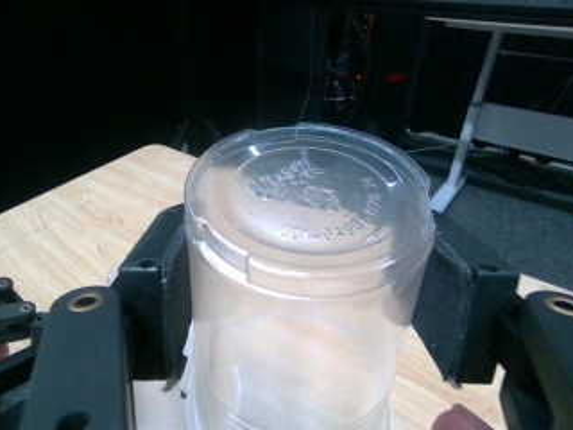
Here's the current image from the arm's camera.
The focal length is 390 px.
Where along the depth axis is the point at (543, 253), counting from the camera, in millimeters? around 1443 millimeters
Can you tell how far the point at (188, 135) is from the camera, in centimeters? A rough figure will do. around 162 centimeters
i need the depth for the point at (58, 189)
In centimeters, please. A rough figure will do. around 57 centimeters
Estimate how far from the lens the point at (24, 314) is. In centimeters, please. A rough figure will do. around 19 centimeters
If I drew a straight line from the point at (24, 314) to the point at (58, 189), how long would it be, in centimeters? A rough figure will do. around 45 centimeters
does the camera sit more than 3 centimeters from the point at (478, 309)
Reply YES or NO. YES
